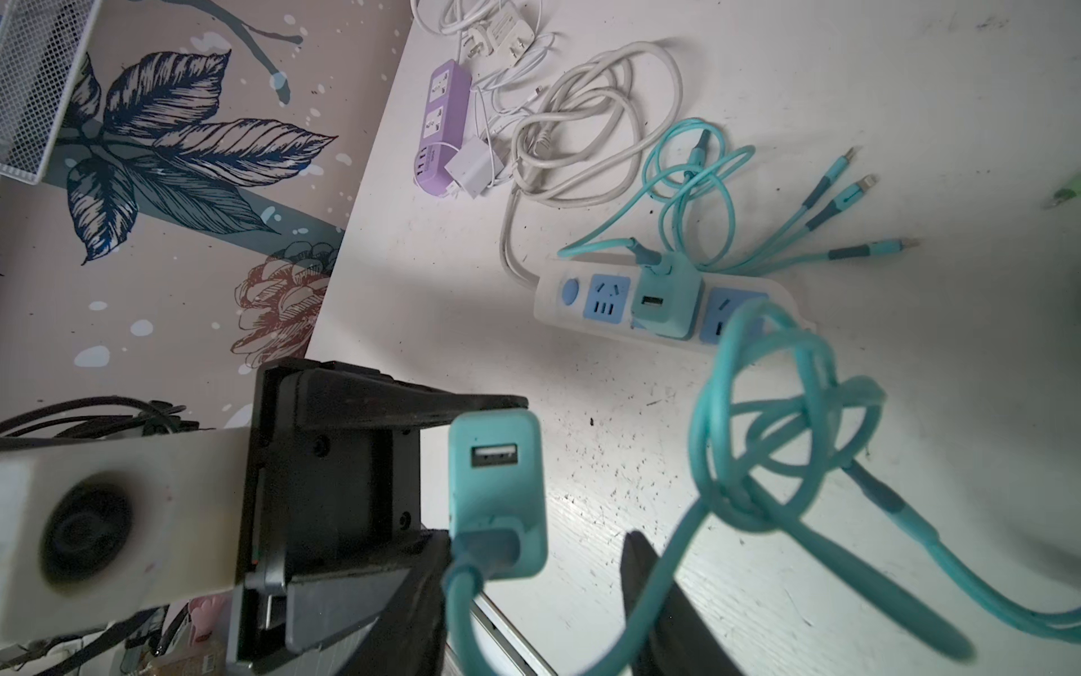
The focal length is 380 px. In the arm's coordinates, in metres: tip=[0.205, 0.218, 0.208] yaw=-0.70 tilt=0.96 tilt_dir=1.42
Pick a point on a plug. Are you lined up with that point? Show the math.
Plug: at (497, 470)
Where the gripper would land if lowered vertically: (534, 549)
Gap right in the picture ≈ -0.008 m
Gap up in the picture ≈ 0.018 m
Picture right, in the arm's axes = (cos(yaw), sin(yaw)) = (cos(-0.70), sin(-0.70)) = (0.765, -0.644)
Picture up, in the arm's axes = (-sin(yaw), cos(yaw)) = (0.644, 0.765)
Move = gap right × picture right + gap up × picture up = -0.008 × (0.765, -0.644) + 0.018 × (0.644, 0.765) = (0.005, 0.019) m
Target = tip + move = (0.205, 0.218) + (0.005, 0.019) = (0.210, 0.237) m
Distance to move = √(0.005² + 0.019²) = 0.01965 m
Lined up (within 0.02 m)? 0.01965 < 0.02, so yes
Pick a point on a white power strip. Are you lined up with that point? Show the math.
White power strip: at (583, 297)
Where the gripper would land if lowered vertically: (534, 549)
Gap right in the picture ≈ -0.073 m (measured in the arm's xy plane; from this camera angle, the point appears right of the landing spot)
Gap up in the picture ≈ 0.136 m
Picture right, in the arm's axes = (cos(yaw), sin(yaw)) = (cos(-0.70), sin(-0.70)) = (0.765, -0.644)
Picture up, in the arm's axes = (-sin(yaw), cos(yaw)) = (0.644, 0.765)
Move = gap right × picture right + gap up × picture up = -0.073 × (0.765, -0.644) + 0.136 × (0.644, 0.765) = (0.032, 0.151) m
Target = tip + move = (0.205, 0.218) + (0.032, 0.151) = (0.237, 0.369) m
Distance to move = √(0.032² + 0.151²) = 0.154 m
Lined up (within 0.02 m)? 0.154 ≥ 0.02, so no
